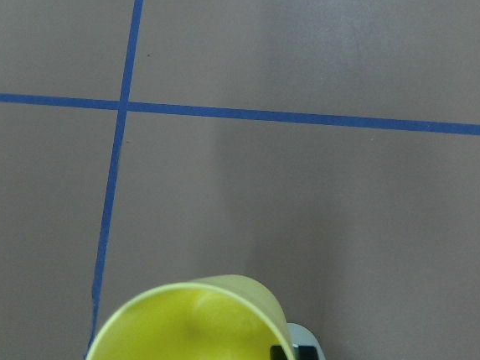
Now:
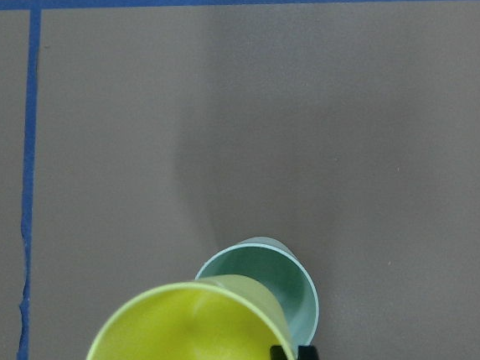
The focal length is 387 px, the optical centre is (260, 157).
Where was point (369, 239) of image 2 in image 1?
[434, 299]
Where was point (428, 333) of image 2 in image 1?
out of view
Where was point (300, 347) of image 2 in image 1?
on the gripper
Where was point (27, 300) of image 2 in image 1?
hidden
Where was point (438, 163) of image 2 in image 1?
out of view
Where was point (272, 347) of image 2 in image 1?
on the gripper
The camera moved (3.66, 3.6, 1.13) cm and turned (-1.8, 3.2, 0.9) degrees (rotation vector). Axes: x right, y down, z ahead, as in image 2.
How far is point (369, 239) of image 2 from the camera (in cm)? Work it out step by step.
Same point in image 1: (434, 299)
Lens distortion: small
Without the rotation = (434, 299) rotated by (1.8, -3.2, -0.9) degrees = (409, 280)
Parallax in y = 280 - 239 = 41 px
Pixels from centre = 280 - 157 = 123 px
Depth = (focal length · move down - pixels from centre · move ahead) / parallax = (387 · 3.6 - 123 · 1.13) / 41 = (1393.2 - 138.99) / 41 = 1254.21 / 41 = 30.6 cm
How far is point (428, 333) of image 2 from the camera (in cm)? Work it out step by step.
Same point in image 1: out of view, so can't triangulate
Estimated depth ≈ 30.0 cm
